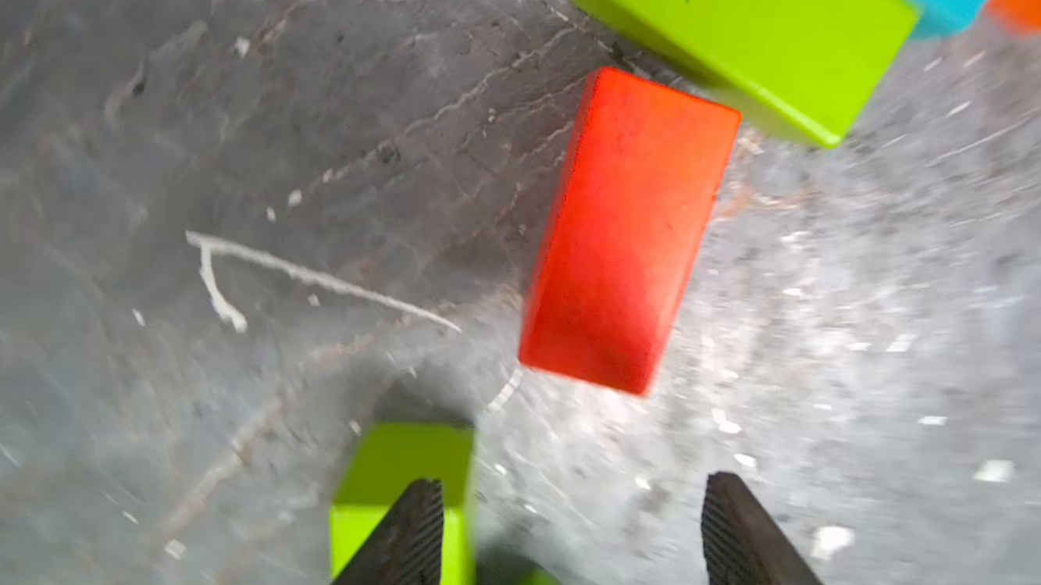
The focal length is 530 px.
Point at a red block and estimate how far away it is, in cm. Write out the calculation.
Position in the image: (650, 144)
Edges: (580, 379), (667, 87)
Apparent size = √((667 - 580)² + (379 - 87)²) = 305 px
Physical size ≈ 5.7 cm
Depth = focal length × physical size / apparent size = 530 × 5.7 / 305 = 9.9 cm
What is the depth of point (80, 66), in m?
0.12
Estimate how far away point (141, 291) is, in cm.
13.0
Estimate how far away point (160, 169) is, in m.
0.12
